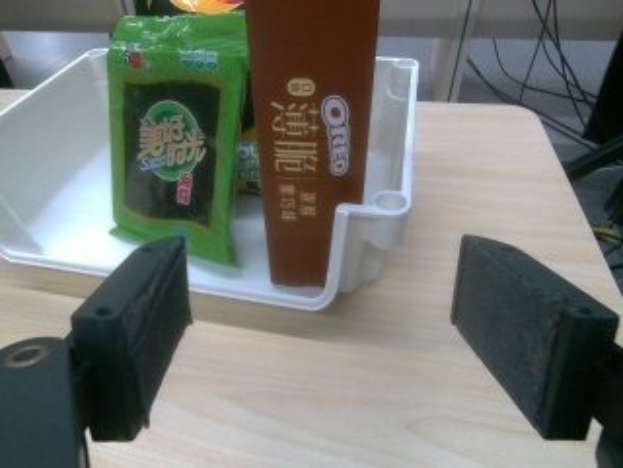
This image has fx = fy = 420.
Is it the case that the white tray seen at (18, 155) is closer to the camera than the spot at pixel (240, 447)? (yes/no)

no

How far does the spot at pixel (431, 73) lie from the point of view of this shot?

198.3 cm

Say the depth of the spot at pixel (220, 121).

24.9 cm

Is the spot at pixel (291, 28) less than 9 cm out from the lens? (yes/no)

no

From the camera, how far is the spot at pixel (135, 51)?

25.9 cm

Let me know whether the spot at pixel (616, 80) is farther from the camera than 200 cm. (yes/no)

no

